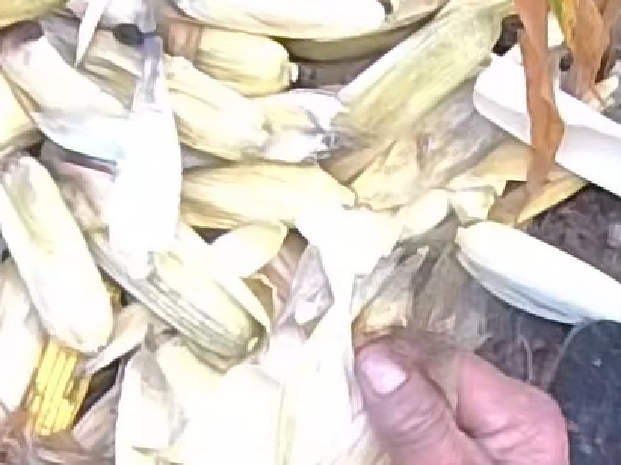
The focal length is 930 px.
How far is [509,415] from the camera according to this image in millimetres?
339

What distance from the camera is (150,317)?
0.856 metres

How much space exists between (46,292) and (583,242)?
48.9 centimetres

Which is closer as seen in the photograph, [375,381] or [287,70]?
[375,381]

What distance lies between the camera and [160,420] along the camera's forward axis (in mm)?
802

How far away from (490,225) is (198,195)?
284mm

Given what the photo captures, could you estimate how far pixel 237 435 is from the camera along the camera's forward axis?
81.5 cm

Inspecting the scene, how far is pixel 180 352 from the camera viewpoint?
0.850 m

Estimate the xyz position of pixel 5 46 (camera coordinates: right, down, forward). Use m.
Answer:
(-0.292, -0.181, 0.945)

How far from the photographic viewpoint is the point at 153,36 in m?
0.884

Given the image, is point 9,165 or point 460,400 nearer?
point 460,400

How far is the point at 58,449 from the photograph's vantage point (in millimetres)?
768

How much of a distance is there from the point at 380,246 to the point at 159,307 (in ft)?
0.697

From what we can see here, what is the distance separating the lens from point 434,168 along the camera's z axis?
0.925m

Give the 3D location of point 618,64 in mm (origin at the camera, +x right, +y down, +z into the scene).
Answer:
(332, -182, 963)

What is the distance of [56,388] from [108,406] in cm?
5.2

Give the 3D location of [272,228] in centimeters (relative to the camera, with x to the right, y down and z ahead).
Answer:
(-3.4, -0.4, 88.2)

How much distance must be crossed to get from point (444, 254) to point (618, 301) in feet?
0.602

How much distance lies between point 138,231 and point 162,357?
0.370 feet

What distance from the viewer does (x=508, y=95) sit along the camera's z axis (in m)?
0.895

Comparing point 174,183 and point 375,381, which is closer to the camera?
point 375,381
